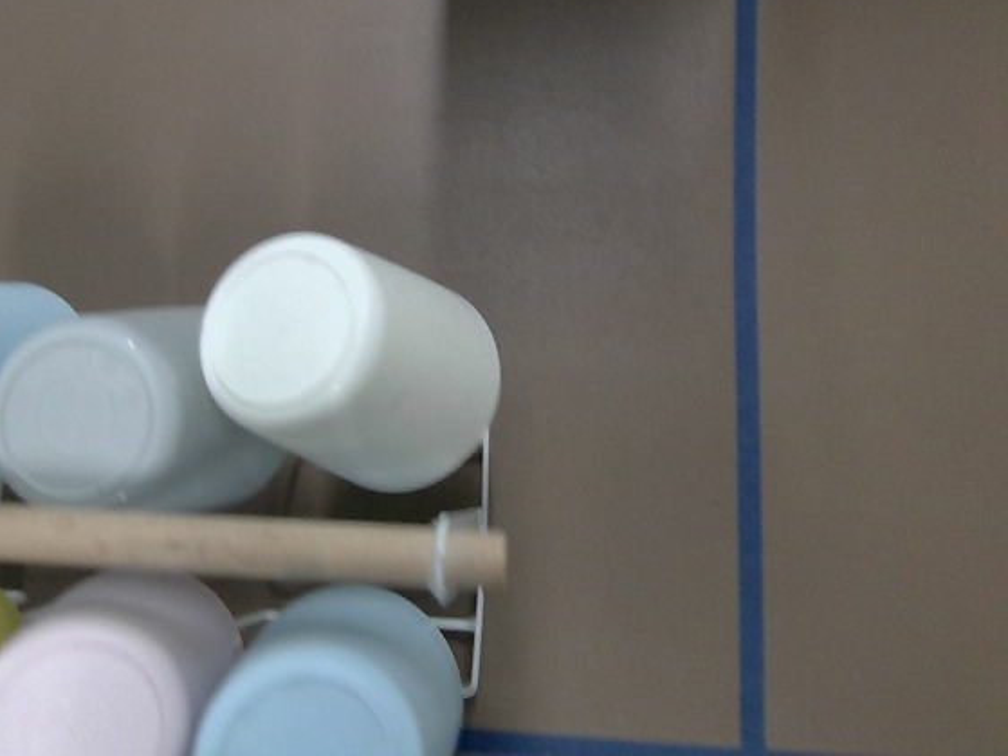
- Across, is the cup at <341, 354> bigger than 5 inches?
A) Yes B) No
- B
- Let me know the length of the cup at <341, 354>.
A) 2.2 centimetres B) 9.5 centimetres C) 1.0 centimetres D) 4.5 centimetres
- B
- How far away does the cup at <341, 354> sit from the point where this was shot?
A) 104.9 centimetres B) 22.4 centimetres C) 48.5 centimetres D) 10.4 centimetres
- B
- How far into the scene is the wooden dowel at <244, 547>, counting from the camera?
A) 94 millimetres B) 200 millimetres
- B
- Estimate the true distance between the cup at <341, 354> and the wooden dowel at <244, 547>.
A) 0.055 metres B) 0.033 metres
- A
